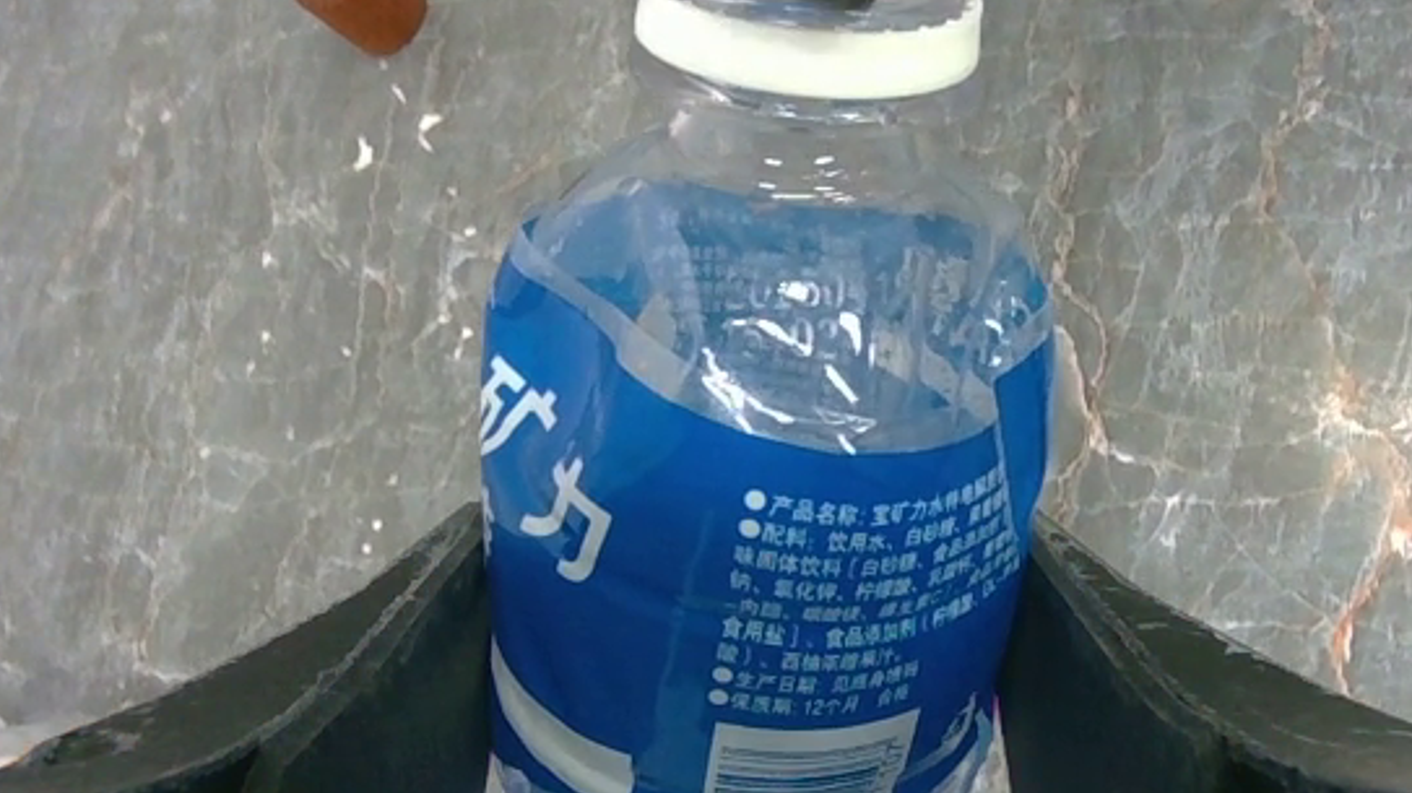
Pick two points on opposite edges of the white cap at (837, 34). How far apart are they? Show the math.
Physical size ≈ 2.9 cm
Opposite edges: (635, 15), (979, 48)
Size in the image = √((979 - 635)² + (48 - 15)²) = 346 px
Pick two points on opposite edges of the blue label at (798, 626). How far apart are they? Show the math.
Physical size ≈ 5.3 cm
Opposite edges: (490, 575), (996, 659)
Size in the image = √((996 - 490)² + (659 - 575)²) = 513 px
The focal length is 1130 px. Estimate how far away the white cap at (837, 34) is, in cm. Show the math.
Depth = focal length · physical size / size in the image = 1130 · 2.9 / 346 = 9.5 cm
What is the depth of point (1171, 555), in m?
0.250
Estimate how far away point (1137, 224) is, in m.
0.267
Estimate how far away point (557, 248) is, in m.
0.109
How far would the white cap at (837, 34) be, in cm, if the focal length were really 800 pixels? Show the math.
Depth = focal length · physical size / size in the image = 800 · 2.9 / 346 = 6.7 cm
